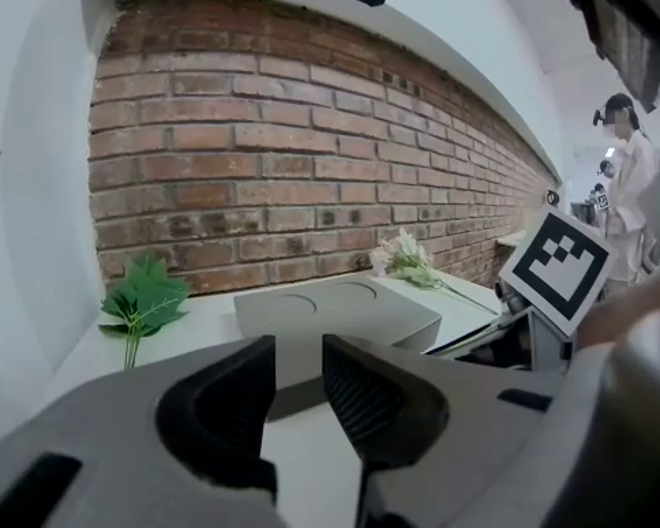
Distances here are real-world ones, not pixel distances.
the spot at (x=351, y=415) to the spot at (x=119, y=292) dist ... 35 cm
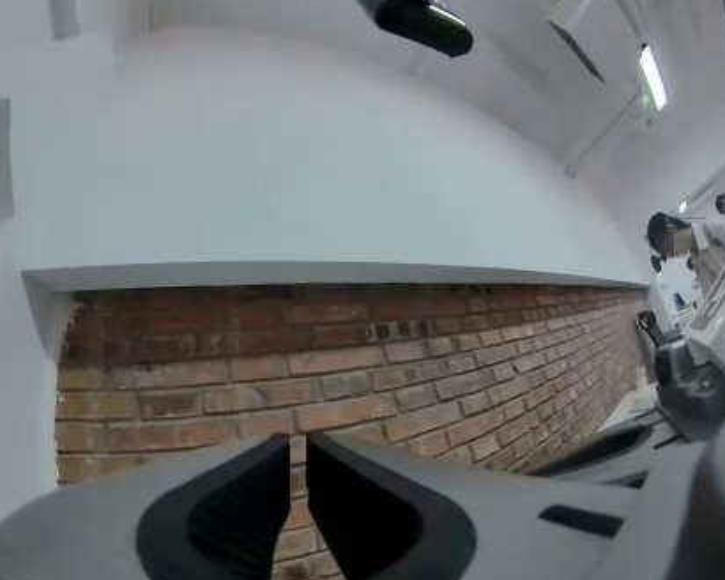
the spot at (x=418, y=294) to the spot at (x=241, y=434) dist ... 61 cm
